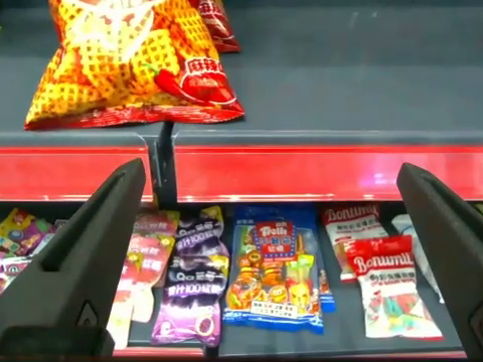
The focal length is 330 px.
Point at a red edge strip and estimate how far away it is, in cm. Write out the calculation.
Location: (227, 174)
Opposite edges: (373, 146), (373, 199)
Apparent span = 199 - 146 = 53 px
True span ≈ 3.3 cm
Distance = focal length × true span / apparent span = 330 × 3.3 / 53 = 20.5 cm
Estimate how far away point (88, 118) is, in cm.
20.1
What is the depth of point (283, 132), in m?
0.197
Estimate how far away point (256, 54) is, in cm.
28.3
